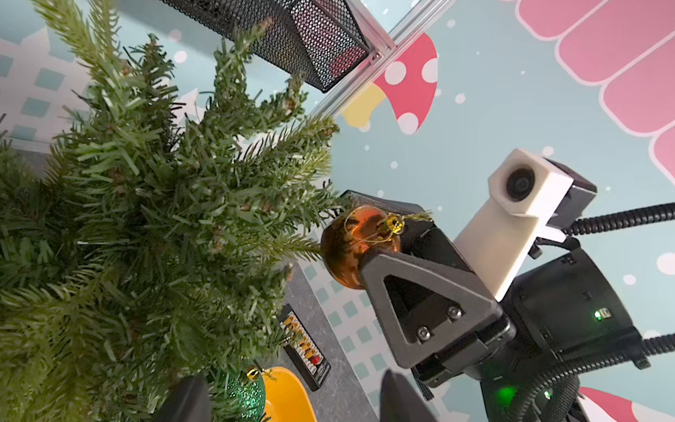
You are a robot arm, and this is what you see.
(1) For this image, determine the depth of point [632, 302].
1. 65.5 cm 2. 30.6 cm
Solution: 1
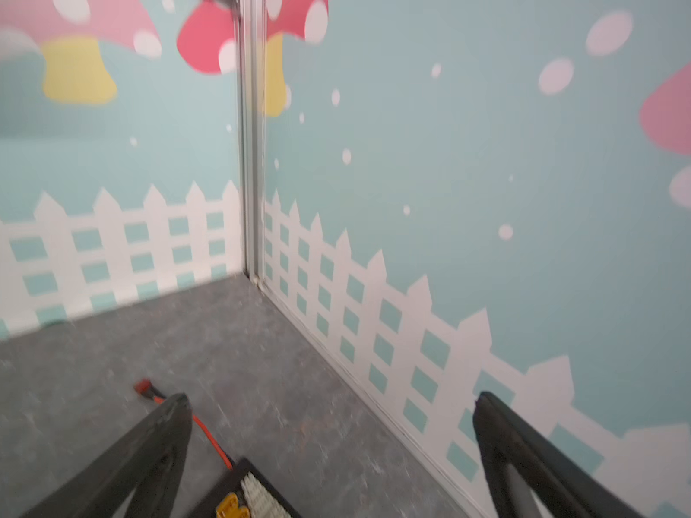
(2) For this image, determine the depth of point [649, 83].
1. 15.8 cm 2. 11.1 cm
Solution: 1
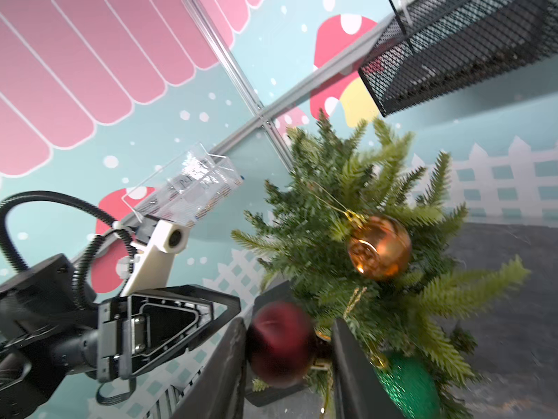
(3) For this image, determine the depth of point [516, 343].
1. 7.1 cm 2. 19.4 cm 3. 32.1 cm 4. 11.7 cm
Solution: 3
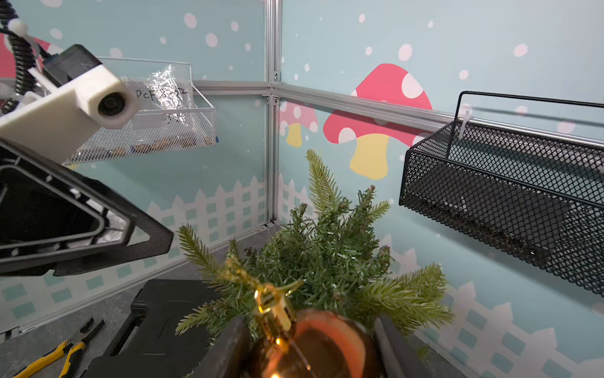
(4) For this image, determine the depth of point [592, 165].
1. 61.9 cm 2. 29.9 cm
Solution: 2
